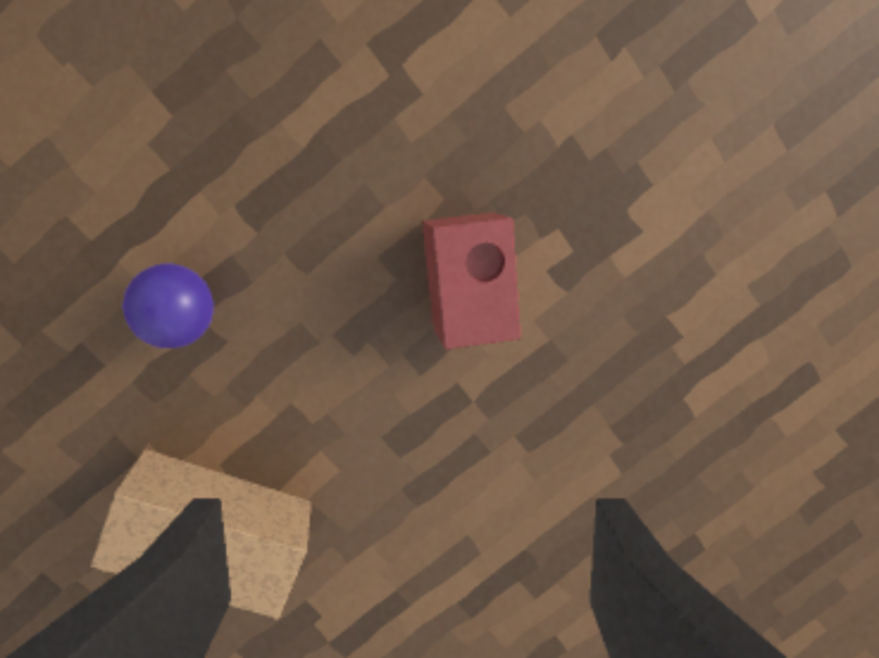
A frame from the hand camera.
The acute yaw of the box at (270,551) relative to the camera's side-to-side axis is 23 deg.
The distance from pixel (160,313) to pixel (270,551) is 133 millimetres.
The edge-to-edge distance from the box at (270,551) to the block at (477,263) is 127 millimetres.
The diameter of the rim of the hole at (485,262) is 19 millimetres.
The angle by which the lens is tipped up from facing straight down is 16 deg.
